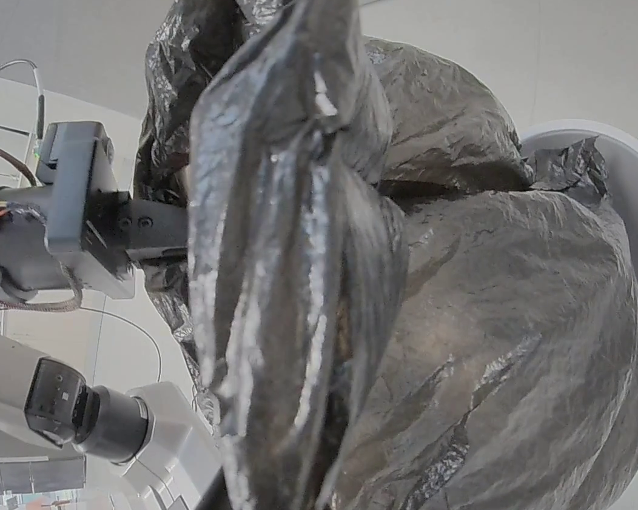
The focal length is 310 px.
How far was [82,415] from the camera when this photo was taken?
231 millimetres

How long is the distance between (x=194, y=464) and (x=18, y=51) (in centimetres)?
92.0

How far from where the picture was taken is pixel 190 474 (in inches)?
10.08

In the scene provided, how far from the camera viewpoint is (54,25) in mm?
494

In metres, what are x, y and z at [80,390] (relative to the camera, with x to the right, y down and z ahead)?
(-0.236, 0.134, 0.239)

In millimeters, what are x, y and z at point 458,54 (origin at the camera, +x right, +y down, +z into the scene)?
(314, -429, 611)

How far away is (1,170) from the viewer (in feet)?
4.87

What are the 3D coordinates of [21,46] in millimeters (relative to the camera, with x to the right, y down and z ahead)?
(-653, -521, 452)

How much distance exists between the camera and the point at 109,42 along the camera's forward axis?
60.4 centimetres

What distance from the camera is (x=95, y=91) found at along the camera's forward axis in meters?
0.62

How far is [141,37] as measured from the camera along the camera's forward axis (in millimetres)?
658

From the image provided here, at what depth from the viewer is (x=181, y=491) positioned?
0.804ft

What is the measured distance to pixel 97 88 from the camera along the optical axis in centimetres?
61.8
